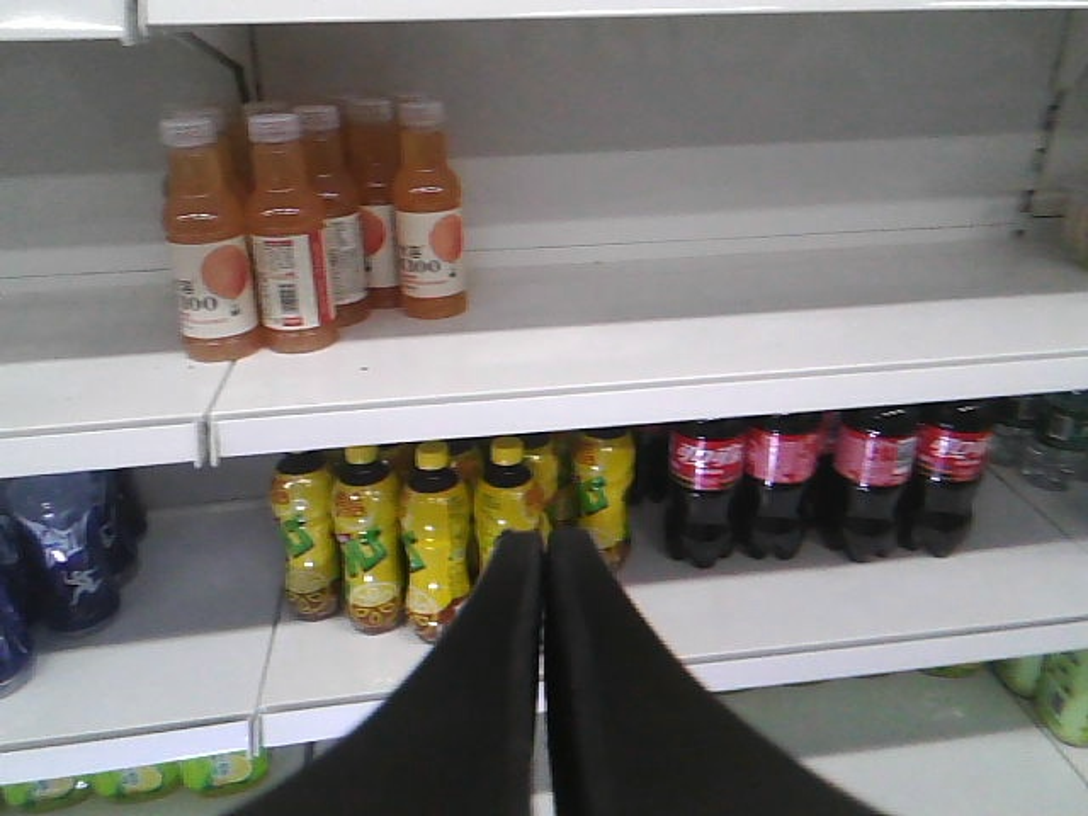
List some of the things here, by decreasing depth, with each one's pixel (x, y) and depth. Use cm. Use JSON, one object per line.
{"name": "white metal shelf", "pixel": [908, 743], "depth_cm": 101.3}
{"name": "dark cola bottle", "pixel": [935, 509], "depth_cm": 90.4}
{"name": "dark cola bottle", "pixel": [782, 451], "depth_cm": 86.8}
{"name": "dark cola bottle", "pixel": [876, 447], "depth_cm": 86.6}
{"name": "dark cola bottle", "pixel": [706, 456], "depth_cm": 85.9}
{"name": "yellow bottle", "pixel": [602, 458], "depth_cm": 84.9}
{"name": "white metal shelf", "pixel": [179, 670], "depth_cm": 79.9}
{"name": "dark blue bottle", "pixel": [62, 515], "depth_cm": 79.7}
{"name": "white metal shelf", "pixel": [925, 315], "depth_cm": 79.3}
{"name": "yellow bottle", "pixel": [301, 483], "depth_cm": 78.8}
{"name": "orange sauce bottle", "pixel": [373, 131], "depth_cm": 77.9}
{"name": "yellow bottle", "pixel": [366, 490], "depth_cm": 77.3}
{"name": "yellow bottle", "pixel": [507, 497], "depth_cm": 76.6}
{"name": "yellow bottle", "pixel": [436, 505], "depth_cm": 76.1}
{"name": "orange sauce bottle", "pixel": [425, 191], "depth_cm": 76.0}
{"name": "orange sauce bottle", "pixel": [322, 140], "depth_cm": 72.2}
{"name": "white metal shelf", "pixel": [96, 373], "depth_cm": 70.0}
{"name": "orange sauce bottle", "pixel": [284, 216], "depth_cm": 68.5}
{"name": "orange sauce bottle", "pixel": [203, 220], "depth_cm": 67.2}

